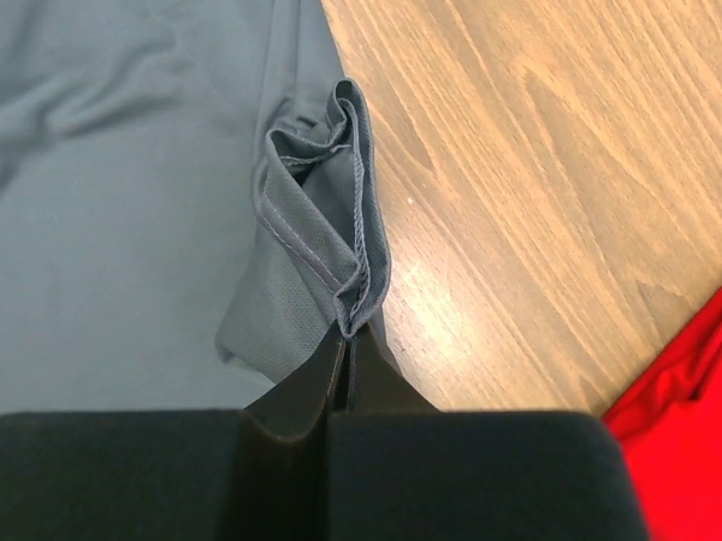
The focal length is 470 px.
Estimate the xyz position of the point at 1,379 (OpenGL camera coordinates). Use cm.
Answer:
(-18.5, -5.6, -24.5)

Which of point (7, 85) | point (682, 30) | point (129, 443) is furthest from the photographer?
point (682, 30)

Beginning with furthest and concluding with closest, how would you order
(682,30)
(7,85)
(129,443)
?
(682,30) > (7,85) > (129,443)

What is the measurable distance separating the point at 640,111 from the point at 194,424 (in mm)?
295

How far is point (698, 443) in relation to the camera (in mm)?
238

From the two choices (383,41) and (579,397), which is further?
(579,397)

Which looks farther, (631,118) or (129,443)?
(631,118)

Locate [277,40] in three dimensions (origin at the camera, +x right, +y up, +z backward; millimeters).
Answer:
(-42, 117, -239)

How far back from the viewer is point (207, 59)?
0.237 meters

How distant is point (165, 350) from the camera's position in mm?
249

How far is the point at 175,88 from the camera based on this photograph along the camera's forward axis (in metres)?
0.238

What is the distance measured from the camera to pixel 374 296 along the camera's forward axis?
148mm

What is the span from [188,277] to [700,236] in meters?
0.286

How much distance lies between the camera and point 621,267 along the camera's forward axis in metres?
0.262

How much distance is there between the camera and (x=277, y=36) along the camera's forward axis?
23.8 cm

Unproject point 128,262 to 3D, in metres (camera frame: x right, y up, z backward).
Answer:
(-0.120, 0.004, -0.244)

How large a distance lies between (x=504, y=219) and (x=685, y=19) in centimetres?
14.9

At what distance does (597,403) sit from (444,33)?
0.223 m

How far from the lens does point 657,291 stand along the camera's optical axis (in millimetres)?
265

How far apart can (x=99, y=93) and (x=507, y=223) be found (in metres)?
0.221

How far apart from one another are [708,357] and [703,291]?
0.141 ft

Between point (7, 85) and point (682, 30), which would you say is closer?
point (7, 85)

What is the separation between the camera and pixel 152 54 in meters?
0.236
